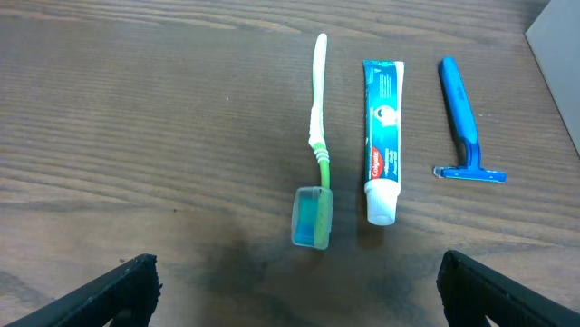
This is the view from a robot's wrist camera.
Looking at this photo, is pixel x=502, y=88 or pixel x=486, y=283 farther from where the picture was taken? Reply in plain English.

Pixel x=502, y=88 is the farther one.

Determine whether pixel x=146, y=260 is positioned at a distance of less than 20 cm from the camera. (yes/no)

yes

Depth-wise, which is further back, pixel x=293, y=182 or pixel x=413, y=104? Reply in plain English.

Pixel x=413, y=104 sits farther back.

